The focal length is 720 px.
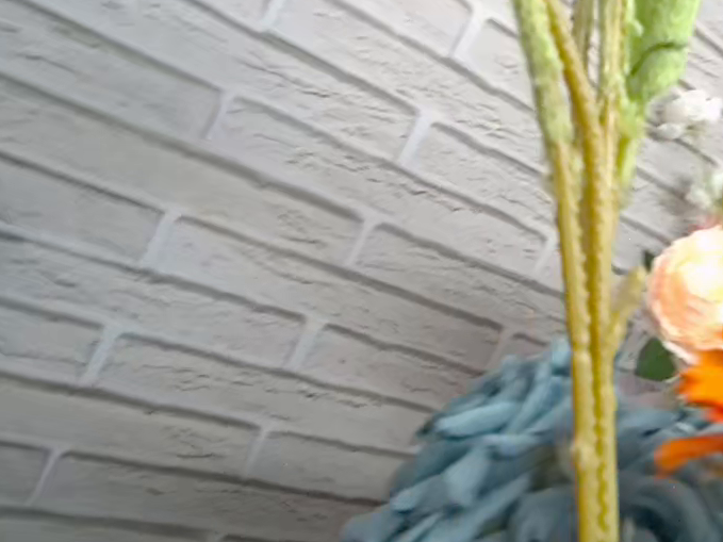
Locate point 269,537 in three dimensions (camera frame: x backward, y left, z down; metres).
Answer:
(-0.734, 0.065, 0.214)

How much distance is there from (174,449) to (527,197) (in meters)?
0.342

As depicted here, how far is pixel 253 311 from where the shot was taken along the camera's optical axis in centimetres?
64.7

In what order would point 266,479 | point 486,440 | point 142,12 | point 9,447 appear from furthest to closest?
point 266,479, point 9,447, point 142,12, point 486,440

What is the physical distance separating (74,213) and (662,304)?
0.415 meters

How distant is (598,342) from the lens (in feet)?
0.301

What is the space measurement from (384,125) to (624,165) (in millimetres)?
512

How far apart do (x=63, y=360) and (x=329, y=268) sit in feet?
0.617

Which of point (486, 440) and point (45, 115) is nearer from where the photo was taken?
point (486, 440)

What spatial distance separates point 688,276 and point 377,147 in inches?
12.15

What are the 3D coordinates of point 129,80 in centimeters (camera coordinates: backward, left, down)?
(-55.9, 14.9, -12.7)

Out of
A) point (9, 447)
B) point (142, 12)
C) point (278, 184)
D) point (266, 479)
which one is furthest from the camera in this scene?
point (266, 479)

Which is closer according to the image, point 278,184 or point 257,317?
point 278,184

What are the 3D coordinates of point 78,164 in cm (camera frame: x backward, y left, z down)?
(-57.7, 18.1, -7.4)

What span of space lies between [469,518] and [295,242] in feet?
1.464

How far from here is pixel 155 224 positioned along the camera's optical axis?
1.978 ft

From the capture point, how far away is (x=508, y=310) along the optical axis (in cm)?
69.8

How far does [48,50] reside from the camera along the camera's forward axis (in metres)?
0.543

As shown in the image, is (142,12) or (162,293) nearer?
(142,12)

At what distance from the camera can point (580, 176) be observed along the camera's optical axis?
0.087 meters

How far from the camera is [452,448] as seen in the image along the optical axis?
0.208 m

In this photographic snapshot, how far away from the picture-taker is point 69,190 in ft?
1.911

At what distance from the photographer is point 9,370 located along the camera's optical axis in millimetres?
625
